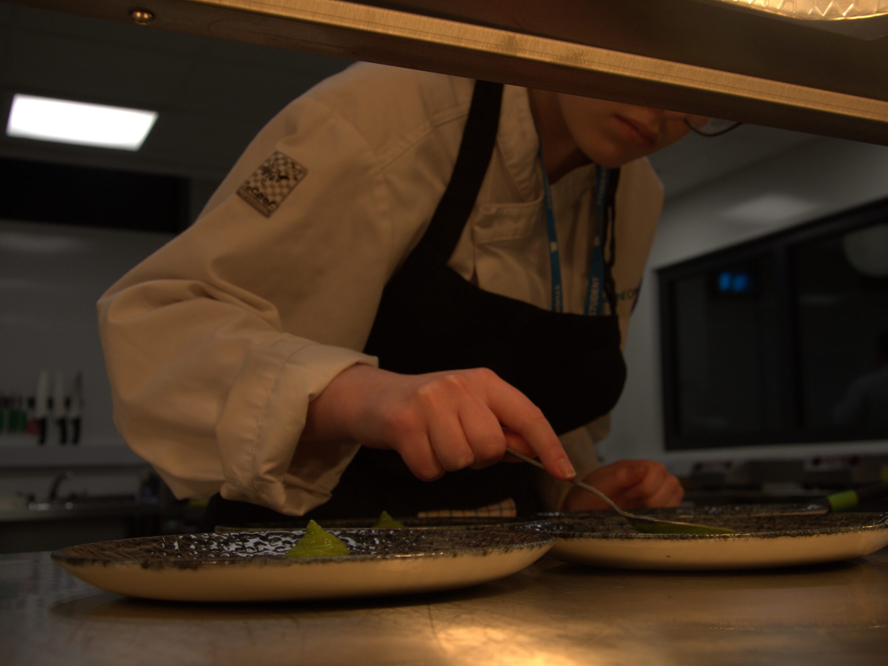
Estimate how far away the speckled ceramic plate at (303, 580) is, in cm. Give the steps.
Endpoints: (53, 561), (552, 545)
Physical size ≈ 25.3 cm
Size in the image = √((552 - 53)² + (561 - 545)²) = 499 px
Focal length ≈ 820 px
Depth = focal length × physical size / size in the image = 820 × 25.3 / 499 = 41.6 cm
